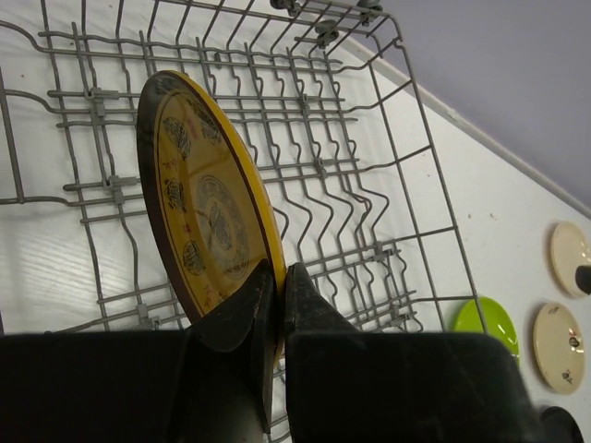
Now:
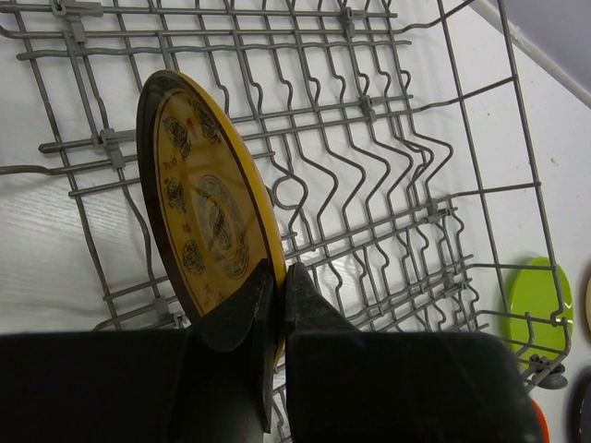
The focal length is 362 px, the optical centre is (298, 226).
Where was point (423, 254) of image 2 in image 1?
[370, 287]
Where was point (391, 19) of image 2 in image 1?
[341, 102]
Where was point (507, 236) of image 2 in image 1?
[450, 277]
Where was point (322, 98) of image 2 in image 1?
[282, 159]
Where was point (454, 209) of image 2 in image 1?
[398, 251]
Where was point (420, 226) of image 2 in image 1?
[367, 263]
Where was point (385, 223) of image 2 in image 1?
[335, 259]
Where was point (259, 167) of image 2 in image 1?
hidden
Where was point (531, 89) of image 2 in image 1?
[466, 156]
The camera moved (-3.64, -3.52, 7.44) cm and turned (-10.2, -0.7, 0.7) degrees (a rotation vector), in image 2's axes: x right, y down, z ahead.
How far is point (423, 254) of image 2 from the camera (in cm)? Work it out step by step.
Same point in image 1: (370, 287)
Lens distortion: small
With the camera's turn undone = (370, 287) rotated by (10.2, 0.7, -0.7) degrees = (374, 221)
Disparity in x = 374 - 423 = -49 px
Pixels from centre = 374 - 298 = 76 px
Depth = (focal length × move right - pixels from centre × move ahead) / disparity = (362 × (-3.64) - 76 × 7.44) / (-49) = (-1317.68 - 565.44) / (-49) = -1883.12 / (-49) = 38.4 cm
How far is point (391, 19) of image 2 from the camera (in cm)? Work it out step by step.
Same point in image 1: (341, 102)
Lens distortion: small
With the camera's turn undone = (341, 102) rotated by (10.2, 0.7, -0.7) degrees = (347, 24)
Disparity in x = 347 - 391 = -44 px
Pixels from centre = 347 - 298 = 49 px
Depth = (focal length × move right - pixels from centre × move ahead) / disparity = (362 × (-3.64) - 49 × 7.44) / (-44) = (-1317.68 - 364.56) / (-44) = -1682.24 / (-44) = 38.2 cm
